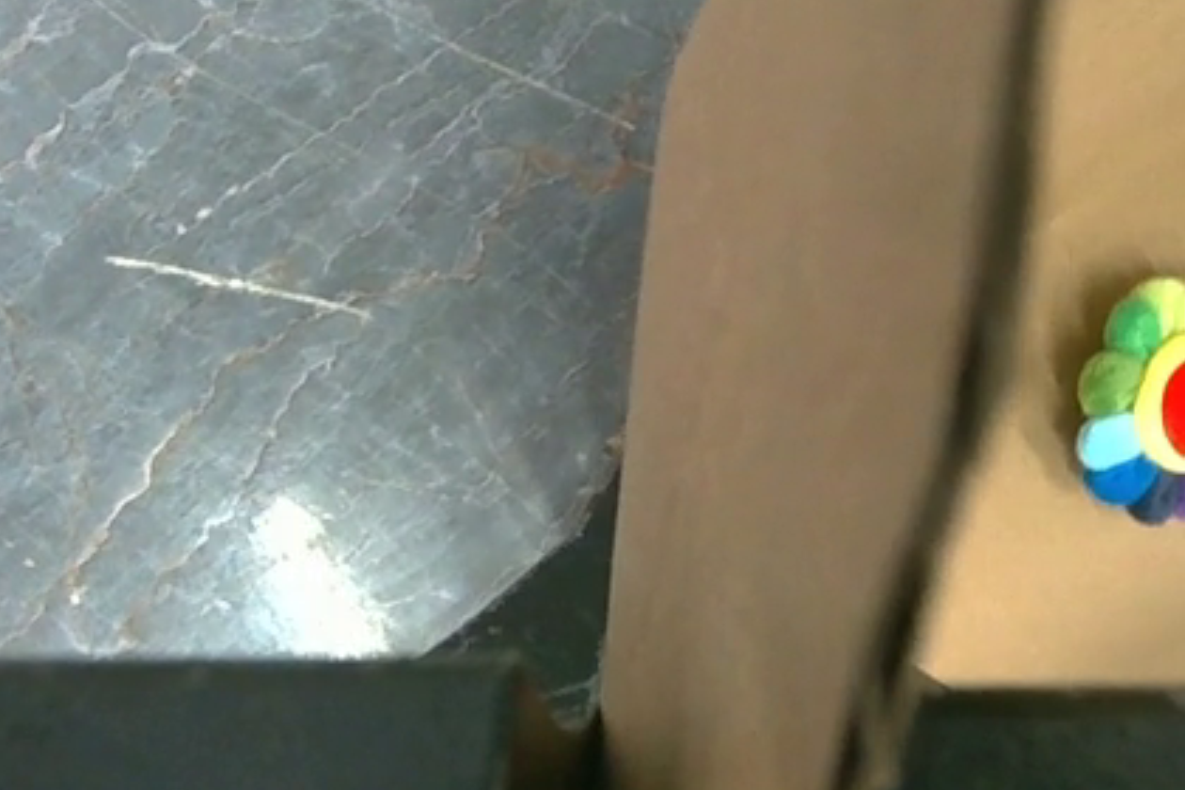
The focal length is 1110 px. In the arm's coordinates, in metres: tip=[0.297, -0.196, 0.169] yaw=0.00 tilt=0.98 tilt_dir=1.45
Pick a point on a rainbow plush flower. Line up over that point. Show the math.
Rainbow plush flower: at (1169, 396)
Going straight down, the gripper lands at: (580, 448)
Gap right in the picture ≈ 0.161 m
Gap up in the picture ≈ 0.013 m
Picture right, in the arm's axes = (cos(yaw), sin(yaw)) = (cos(0.00), sin(0.00)) = (1.000, 0.000)
Picture up, in the arm's axes = (-sin(yaw), cos(yaw)) = (0.000, 1.000)
Move = gap right × picture right + gap up × picture up = 0.161 × (1.000, 0.000) + 0.013 × (0.000, 1.000) = (0.161, 0.013) m
Goal = tip + move = (0.297, -0.196) + (0.161, 0.013) = (0.458, -0.183) m
Length of the move = √(0.161² + 0.013²) = 0.162 m
Lined up before the move (within 0.02 m)? 0.162 ≥ 0.02, so no
